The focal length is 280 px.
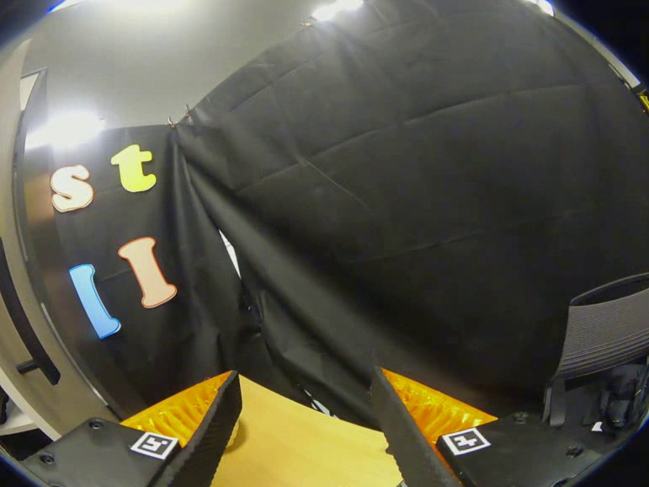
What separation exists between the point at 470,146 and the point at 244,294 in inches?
41.48

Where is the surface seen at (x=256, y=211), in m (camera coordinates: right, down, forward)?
(-0.246, -0.133, 0.953)

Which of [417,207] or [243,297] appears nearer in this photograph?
[417,207]

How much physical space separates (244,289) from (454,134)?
103.2 centimetres

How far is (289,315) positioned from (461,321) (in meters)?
0.643

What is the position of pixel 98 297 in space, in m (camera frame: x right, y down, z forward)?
(-0.814, 0.207, 0.702)

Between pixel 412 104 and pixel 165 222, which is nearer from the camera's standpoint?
pixel 412 104

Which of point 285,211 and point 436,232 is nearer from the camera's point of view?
point 436,232

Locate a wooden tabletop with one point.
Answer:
(285, 475)

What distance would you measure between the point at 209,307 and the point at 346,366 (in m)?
0.660

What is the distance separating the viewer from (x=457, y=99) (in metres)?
0.479

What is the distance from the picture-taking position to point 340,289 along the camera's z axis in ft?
2.701

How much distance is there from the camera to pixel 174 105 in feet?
3.913

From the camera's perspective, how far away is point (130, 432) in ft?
0.169

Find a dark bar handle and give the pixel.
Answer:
(18,307)

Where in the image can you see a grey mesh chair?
(614, 323)

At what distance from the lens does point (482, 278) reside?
551 mm

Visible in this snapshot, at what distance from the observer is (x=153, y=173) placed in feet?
3.524

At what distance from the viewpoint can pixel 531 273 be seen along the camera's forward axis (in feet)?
1.566

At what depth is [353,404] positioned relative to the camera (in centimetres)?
81.3
